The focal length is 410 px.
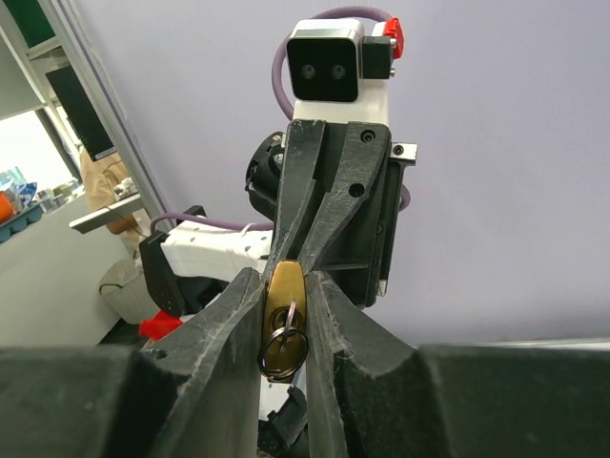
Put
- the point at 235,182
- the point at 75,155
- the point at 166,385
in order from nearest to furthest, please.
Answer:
the point at 166,385
the point at 235,182
the point at 75,155

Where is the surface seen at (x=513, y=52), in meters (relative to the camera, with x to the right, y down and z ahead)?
(0.285, -0.242, 0.566)

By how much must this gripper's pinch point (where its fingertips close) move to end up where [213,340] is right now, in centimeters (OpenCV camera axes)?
(-1.1, 0.4, -7.0)

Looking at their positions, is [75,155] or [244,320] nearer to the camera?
[244,320]

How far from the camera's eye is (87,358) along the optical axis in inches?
1.25

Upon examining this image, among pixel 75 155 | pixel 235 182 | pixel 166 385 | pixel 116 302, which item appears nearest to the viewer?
pixel 166 385

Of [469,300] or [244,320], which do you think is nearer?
[244,320]

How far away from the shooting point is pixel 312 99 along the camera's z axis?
253 mm

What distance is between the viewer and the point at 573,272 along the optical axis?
705 millimetres

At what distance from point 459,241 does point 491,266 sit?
0.243ft

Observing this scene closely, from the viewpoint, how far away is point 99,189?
4.818 feet

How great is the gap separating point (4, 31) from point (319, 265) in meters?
3.305

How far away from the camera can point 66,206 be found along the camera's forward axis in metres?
2.544

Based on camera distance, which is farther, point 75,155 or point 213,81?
point 75,155

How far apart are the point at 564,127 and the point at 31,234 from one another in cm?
259.7

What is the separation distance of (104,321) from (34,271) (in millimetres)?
570

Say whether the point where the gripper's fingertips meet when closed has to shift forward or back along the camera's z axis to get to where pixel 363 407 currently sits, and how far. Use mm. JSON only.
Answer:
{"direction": "back", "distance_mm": 99}

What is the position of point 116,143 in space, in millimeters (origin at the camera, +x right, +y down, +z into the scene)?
(-359, -162, 767)

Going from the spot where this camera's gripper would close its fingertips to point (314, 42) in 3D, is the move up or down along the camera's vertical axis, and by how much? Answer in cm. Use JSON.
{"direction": "up", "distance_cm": 12.2}

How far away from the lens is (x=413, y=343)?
0.871 m

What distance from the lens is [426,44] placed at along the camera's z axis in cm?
58.6

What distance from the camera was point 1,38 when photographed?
258.7 cm

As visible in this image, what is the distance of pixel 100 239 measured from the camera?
2728mm

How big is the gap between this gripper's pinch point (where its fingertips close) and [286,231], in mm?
46

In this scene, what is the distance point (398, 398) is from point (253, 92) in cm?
69.3

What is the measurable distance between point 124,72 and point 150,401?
81.1 cm

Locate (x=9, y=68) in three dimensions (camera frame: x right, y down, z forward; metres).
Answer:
(-1.951, -1.058, 2.611)
